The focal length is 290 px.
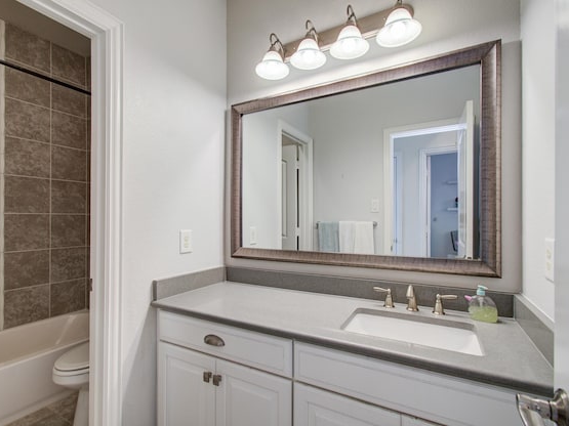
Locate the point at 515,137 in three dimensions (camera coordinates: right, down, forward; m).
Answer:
(0.89, -0.29, 1.13)

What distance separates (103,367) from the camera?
3.98 feet

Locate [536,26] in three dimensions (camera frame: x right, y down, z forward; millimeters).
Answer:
(826, -613, 962)

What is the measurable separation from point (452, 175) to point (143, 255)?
1.44m

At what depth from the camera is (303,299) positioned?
1.43m

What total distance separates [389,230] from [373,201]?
169 mm

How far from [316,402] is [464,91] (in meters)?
1.36

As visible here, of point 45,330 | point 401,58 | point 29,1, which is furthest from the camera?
point 45,330

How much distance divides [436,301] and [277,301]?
0.69 metres

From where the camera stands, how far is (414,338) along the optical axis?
3.84ft

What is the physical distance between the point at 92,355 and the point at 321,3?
2.03 meters

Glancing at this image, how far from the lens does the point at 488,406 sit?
766mm

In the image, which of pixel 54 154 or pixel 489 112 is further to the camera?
pixel 54 154

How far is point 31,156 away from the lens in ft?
6.87

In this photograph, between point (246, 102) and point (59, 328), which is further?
point (59, 328)

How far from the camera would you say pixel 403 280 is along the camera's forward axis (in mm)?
1353

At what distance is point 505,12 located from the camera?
1151mm

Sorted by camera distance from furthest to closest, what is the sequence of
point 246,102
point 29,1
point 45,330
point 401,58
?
point 45,330, point 246,102, point 401,58, point 29,1

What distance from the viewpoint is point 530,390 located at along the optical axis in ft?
2.36

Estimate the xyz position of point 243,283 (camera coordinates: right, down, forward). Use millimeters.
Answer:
(-248, 424, 1760)

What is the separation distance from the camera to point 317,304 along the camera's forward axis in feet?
4.40

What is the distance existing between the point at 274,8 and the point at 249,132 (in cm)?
72

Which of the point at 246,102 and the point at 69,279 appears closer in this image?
the point at 246,102
